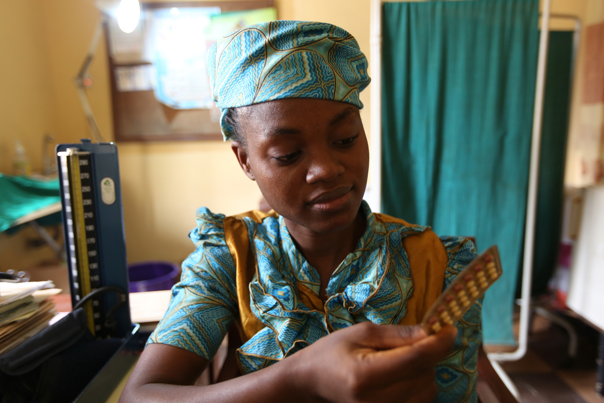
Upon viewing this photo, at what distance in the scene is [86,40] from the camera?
250cm

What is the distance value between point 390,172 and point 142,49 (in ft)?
6.13

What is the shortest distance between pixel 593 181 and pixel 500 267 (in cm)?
196

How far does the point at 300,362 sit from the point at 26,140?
2.57 metres

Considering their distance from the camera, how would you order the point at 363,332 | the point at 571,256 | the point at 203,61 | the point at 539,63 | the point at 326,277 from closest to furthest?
1. the point at 363,332
2. the point at 326,277
3. the point at 539,63
4. the point at 571,256
5. the point at 203,61

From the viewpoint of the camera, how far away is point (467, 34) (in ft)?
5.19

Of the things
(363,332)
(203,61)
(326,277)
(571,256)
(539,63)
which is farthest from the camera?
(203,61)

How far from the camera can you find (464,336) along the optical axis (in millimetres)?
689

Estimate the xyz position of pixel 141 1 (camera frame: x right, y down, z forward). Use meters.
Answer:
(-1.04, -1.30, 2.40)

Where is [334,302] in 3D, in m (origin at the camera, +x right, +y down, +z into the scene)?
(0.06, 0.19, 0.68)

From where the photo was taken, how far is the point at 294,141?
601mm

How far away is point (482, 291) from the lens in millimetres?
490

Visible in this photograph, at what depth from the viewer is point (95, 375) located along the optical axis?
0.69 meters

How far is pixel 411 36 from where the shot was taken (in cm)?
159

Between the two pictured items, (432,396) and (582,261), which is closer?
(432,396)

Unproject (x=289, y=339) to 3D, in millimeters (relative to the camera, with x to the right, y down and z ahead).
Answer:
(-23, 245, 660)

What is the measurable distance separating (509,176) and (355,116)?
1.34 meters

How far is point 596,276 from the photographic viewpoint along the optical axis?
169 cm

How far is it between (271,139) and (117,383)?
0.57m

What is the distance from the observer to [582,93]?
205 centimetres

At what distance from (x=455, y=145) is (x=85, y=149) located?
57.2 inches

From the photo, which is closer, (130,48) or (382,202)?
(382,202)

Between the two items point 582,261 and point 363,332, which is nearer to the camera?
point 363,332
